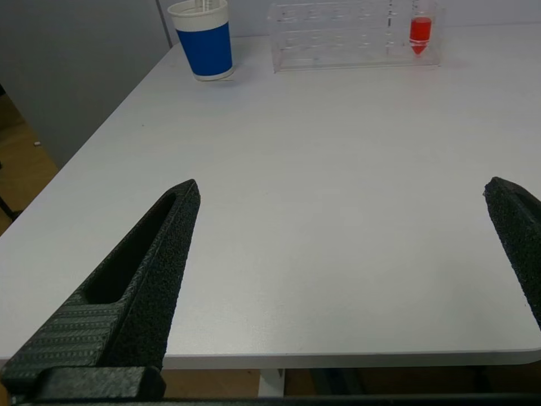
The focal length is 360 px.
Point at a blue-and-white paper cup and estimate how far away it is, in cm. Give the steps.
Position in the image: (204, 39)
Opposite edges: (180, 42), (229, 38)
Size in pixels = √((229 - 180)² + (42 - 38)²) = 49 px
Real size ≈ 6.7 cm
Depth = focal length × real size / size in pixels = 360 × 6.7 / 49 = 49.2 cm
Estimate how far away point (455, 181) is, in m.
0.338
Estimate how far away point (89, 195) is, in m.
0.353
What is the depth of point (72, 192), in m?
0.358
